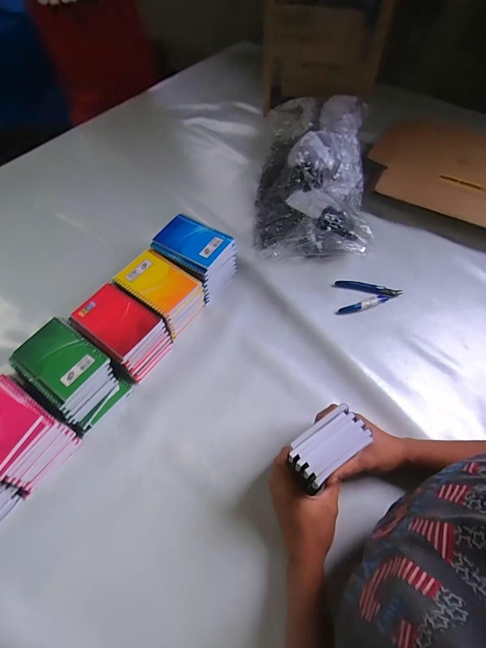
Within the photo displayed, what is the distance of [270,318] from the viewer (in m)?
0.59

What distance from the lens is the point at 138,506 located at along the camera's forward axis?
1.509 feet

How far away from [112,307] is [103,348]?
0.238 ft

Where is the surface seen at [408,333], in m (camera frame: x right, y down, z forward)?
(0.285, 0.017, 0.562)

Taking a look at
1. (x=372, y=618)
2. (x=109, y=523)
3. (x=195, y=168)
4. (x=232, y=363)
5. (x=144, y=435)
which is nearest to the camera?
(x=372, y=618)

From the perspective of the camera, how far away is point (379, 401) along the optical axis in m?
0.52

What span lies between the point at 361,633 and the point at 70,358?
0.46 meters

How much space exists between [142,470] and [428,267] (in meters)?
0.62

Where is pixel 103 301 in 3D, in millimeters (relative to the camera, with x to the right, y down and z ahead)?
(-230, -37, 538)

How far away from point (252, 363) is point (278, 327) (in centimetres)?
8.2

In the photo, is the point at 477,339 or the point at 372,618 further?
the point at 477,339

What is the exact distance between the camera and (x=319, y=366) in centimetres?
54.5

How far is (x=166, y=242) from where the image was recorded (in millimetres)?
604

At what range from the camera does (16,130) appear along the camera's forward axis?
1.63 meters

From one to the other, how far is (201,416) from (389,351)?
32.8 centimetres

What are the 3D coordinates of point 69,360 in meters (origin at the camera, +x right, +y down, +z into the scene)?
(-0.257, 0.054, 0.484)

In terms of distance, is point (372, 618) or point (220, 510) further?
point (220, 510)

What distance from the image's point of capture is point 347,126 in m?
0.69

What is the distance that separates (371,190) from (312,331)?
35.9 centimetres

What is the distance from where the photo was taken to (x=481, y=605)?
7.62 inches

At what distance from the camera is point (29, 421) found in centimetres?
43.9

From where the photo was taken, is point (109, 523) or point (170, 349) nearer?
point (109, 523)

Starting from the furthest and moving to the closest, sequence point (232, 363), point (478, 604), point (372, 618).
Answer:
point (232, 363) > point (372, 618) > point (478, 604)
